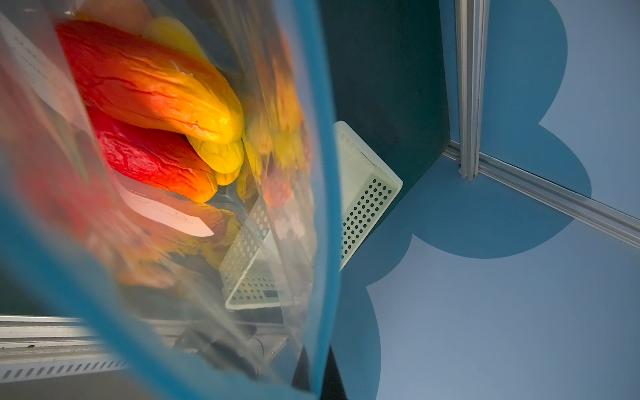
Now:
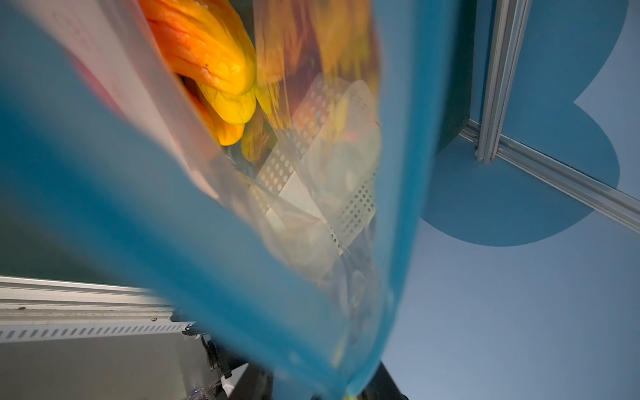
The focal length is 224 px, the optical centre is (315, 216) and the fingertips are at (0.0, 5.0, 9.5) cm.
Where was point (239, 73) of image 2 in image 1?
[226, 125]
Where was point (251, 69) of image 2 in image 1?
[238, 120]
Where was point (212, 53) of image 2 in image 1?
[200, 111]
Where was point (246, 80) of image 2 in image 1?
[234, 130]
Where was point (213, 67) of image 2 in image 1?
[202, 123]
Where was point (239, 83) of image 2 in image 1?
[228, 133]
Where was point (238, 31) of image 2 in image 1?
[223, 90]
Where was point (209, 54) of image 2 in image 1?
[197, 112]
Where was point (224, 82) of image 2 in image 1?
[214, 133]
